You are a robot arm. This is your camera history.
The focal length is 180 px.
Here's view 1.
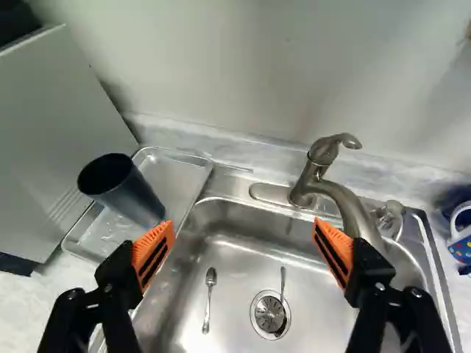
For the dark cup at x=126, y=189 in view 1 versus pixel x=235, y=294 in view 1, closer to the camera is the dark cup at x=126, y=189 in view 1.
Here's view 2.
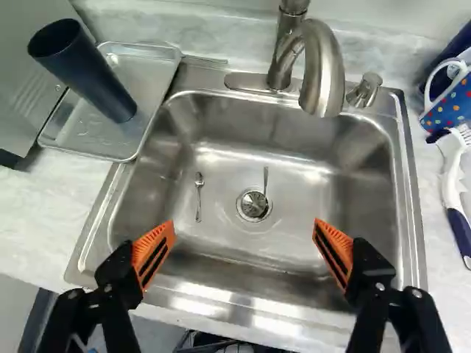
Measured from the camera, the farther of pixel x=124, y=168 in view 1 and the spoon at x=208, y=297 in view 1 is the spoon at x=208, y=297 in view 1.
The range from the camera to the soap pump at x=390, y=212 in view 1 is 370 millimetres.
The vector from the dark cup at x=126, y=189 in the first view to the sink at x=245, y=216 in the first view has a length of 292 millimetres.
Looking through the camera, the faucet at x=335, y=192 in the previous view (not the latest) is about 246 millimetres away.
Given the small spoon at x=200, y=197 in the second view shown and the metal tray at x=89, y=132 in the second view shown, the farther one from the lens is the small spoon.
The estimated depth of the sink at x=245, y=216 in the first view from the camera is 484 millimetres.
